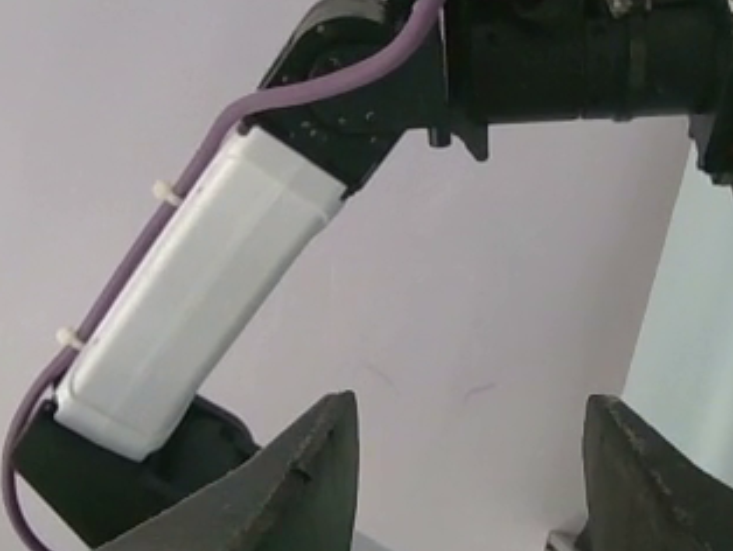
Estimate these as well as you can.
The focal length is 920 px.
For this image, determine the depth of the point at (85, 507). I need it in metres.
0.446 metres
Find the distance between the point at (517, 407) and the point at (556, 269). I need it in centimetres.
14.1 centimetres
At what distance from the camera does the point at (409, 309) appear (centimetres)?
86.6 centimetres
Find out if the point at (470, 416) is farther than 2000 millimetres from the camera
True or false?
false
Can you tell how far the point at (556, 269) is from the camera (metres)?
0.880 metres
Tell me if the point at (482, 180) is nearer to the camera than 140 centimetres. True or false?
true
